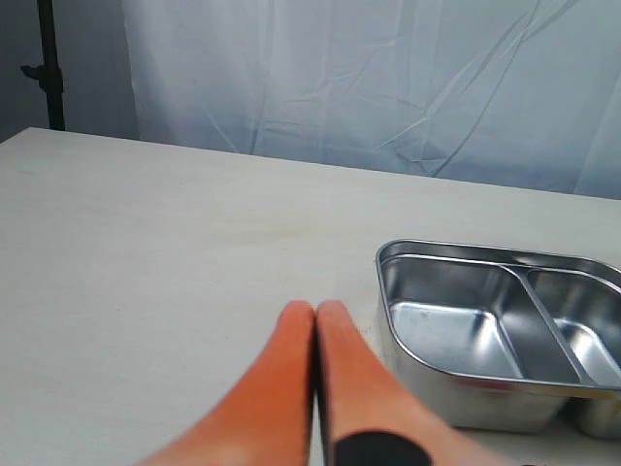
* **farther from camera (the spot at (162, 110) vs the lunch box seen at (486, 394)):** the spot at (162, 110)
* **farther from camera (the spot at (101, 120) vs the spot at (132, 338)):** the spot at (101, 120)
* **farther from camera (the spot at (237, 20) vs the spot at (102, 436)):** the spot at (237, 20)
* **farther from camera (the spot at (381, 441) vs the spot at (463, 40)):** the spot at (463, 40)
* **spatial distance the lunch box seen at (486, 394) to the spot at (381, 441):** 0.27 m
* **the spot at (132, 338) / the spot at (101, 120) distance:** 0.49 m
